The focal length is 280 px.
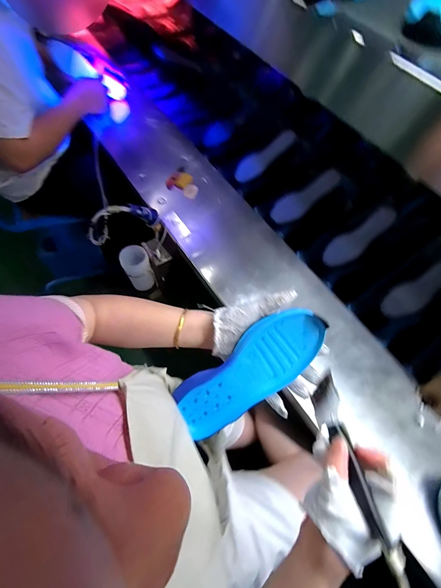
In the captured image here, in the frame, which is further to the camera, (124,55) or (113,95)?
(124,55)

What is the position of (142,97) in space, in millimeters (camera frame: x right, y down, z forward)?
(-288, -727, 1038)

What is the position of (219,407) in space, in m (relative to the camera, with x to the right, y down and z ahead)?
(-0.001, 0.159, 0.394)

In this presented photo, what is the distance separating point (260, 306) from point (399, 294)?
533 millimetres

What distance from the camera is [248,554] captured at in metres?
0.446

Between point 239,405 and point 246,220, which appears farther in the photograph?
point 246,220

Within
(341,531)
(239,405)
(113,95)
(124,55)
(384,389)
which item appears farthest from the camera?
(124,55)

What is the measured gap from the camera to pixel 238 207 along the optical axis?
814mm

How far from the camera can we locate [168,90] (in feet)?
3.629

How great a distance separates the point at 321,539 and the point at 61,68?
4.111 ft

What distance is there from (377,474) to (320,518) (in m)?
0.067

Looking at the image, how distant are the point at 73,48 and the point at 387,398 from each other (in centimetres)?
124.3

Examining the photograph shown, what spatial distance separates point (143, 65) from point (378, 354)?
1397 millimetres

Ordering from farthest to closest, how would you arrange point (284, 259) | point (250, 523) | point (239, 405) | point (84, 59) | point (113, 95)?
point (113, 95) > point (84, 59) > point (284, 259) > point (250, 523) > point (239, 405)

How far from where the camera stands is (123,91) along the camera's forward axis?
3.230 feet

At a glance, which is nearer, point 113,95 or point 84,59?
point 84,59

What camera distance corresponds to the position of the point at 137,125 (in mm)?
1032

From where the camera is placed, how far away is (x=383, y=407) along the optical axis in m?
0.565

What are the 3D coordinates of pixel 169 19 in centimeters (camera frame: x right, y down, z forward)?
(-26.9, -145.0, 148.0)

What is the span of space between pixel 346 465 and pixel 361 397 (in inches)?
14.27

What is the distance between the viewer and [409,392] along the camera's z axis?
0.588 meters

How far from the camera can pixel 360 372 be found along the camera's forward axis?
0.605 meters

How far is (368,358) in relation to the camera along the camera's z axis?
622 mm
